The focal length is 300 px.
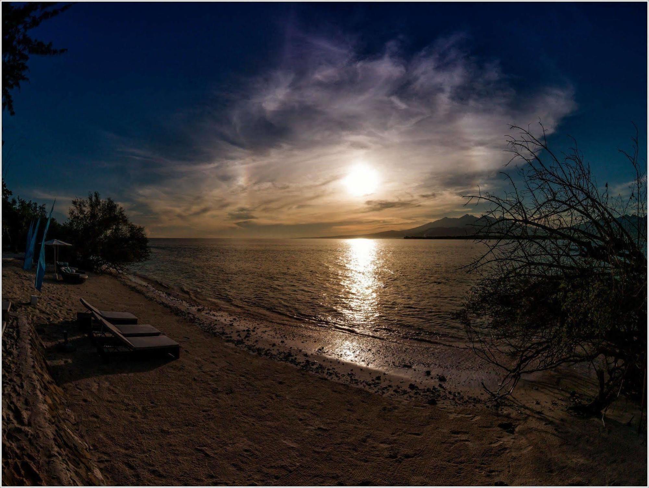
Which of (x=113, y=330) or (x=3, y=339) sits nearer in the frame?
(x=3, y=339)

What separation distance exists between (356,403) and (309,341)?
579cm

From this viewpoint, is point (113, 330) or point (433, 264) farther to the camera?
point (433, 264)

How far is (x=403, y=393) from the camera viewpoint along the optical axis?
27.5 feet

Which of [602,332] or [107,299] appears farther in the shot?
[107,299]

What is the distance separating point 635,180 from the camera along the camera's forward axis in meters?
4.62

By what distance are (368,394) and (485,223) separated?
549cm

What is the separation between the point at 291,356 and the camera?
10.8m

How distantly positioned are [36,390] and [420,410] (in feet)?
24.7

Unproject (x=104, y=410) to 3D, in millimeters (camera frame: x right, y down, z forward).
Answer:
(-4322, 3274, 5875)

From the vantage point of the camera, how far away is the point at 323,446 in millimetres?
5691

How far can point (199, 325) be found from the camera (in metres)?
14.0

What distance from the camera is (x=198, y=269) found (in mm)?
41719

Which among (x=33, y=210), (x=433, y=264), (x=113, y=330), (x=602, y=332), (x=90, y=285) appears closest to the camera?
(x=602, y=332)

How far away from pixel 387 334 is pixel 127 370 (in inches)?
422

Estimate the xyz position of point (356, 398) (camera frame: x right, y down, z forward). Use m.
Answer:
(0.84, 4.07, 7.89)

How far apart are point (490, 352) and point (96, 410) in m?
11.6

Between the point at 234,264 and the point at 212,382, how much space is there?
46138mm

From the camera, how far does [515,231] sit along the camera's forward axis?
564 centimetres

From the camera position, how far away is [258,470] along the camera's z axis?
4945 millimetres

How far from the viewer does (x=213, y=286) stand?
26938 millimetres

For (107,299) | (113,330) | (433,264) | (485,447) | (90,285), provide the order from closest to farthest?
(485,447) → (113,330) → (107,299) → (90,285) → (433,264)

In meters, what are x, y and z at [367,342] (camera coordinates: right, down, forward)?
(1.91, 4.41, 13.39)
